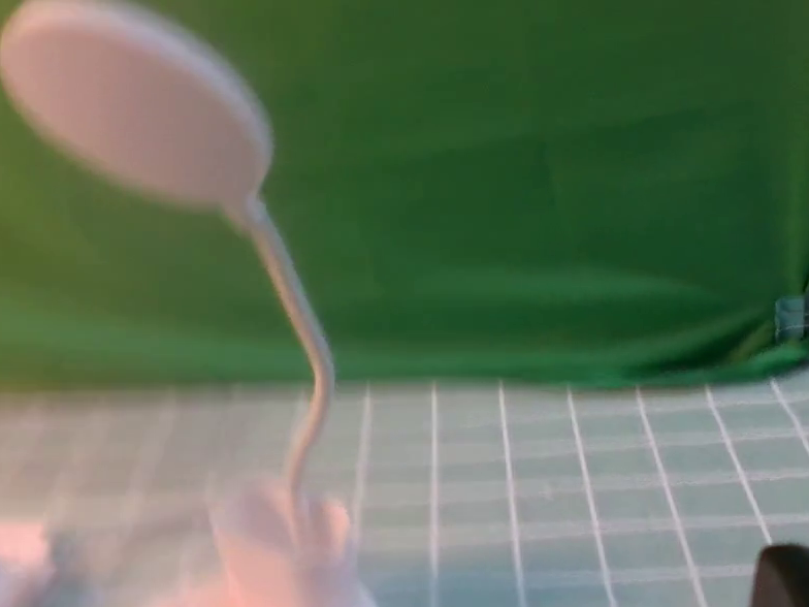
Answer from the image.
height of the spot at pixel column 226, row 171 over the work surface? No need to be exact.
0.27 m
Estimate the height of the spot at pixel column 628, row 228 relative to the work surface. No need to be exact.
0.11 m
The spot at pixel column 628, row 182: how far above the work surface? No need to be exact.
0.14 m
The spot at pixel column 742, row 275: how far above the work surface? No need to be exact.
0.07 m
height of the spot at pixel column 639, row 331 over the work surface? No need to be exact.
0.03 m
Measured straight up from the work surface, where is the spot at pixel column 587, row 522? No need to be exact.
0.00 m
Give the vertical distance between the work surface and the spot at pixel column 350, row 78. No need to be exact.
0.21 m
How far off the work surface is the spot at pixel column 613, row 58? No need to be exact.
0.22 m
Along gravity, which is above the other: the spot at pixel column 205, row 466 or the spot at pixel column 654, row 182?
the spot at pixel column 654, row 182
